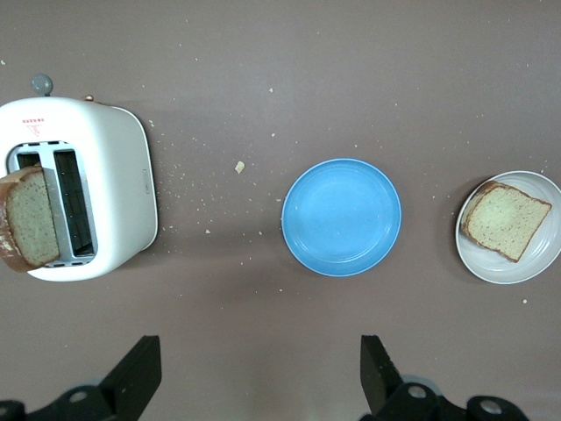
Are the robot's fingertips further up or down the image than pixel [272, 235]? Down.
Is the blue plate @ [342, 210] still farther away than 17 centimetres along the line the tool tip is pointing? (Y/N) Y.
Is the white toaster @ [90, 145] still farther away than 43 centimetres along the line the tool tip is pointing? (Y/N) N.
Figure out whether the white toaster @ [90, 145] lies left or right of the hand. left
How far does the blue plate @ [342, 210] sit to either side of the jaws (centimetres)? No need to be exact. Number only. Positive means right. 11
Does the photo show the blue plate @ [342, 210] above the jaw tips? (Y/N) Y.
